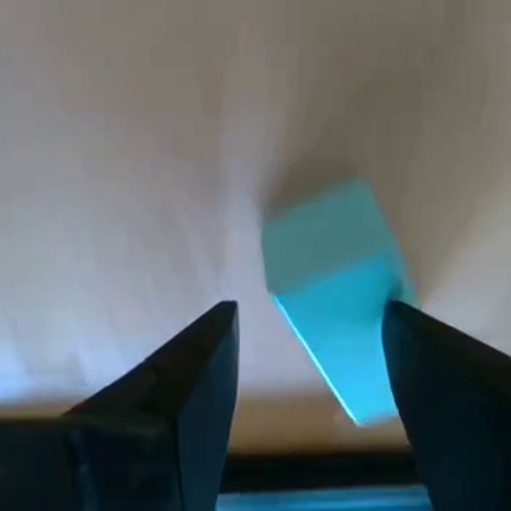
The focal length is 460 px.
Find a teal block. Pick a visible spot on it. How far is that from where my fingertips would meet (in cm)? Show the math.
Where the fingertips would meet: pixel (306, 330), depth ≈ 10.9 cm
Teal block: pixel (334, 261), depth ≈ 10.6 cm
Ahead = object depth − fingertip depth = 10.6 − 10.9 = -0.3 cm
Right of the fingertips ≈ 0.6 cm
Down from the fingertips ≈ -1.6 cm
Distance = √(ahead² + right² + down²) = √((-0.3)² + 0.6² + (-1.6)²) = 1.7 cm
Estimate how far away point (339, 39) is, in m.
0.10
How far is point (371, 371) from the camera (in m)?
0.12
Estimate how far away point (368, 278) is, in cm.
10.5
